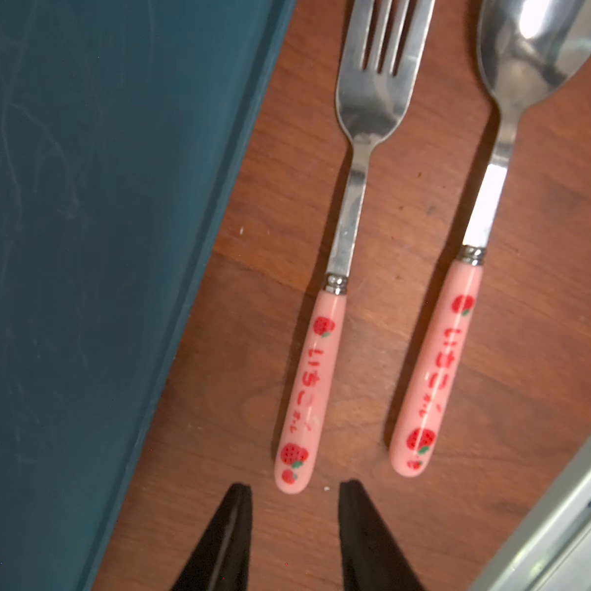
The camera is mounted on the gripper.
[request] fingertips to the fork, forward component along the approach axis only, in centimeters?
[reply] Approx. 6 cm.
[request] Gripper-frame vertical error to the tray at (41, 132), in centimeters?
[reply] 9 cm up.
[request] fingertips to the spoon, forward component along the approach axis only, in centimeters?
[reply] Approx. 6 cm.
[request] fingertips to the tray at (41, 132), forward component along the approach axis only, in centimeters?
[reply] Approx. 6 cm.
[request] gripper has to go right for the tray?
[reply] No.
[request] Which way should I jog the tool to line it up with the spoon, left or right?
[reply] Right.
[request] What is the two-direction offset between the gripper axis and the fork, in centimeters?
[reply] 2 cm to the right; 10 cm up.
